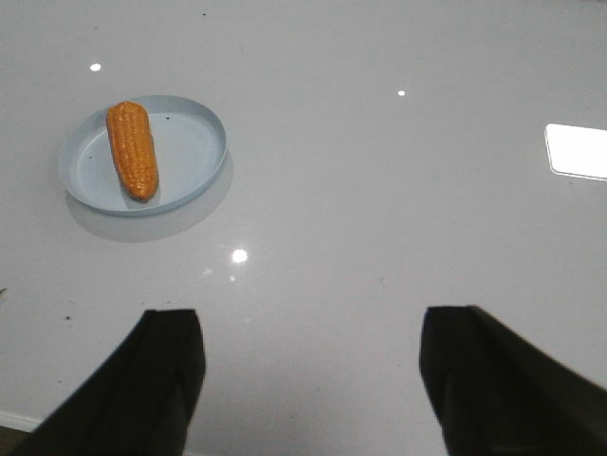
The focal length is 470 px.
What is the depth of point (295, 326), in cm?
41.4
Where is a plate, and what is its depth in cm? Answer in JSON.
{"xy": [188, 133], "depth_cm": 56.3}
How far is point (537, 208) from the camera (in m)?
0.492
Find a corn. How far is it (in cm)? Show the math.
Position in the image: (131, 142)
Endpoints: (112, 156), (153, 148)
Apparent span = sqrt((153 - 112)^2 + (156 - 148)^2) = 42 px
Real span ≈ 4.2 cm
Depth = focal length * real span / apparent span = 470 * 4.2 / 42 = 47.0 cm
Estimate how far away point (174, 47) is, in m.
0.674
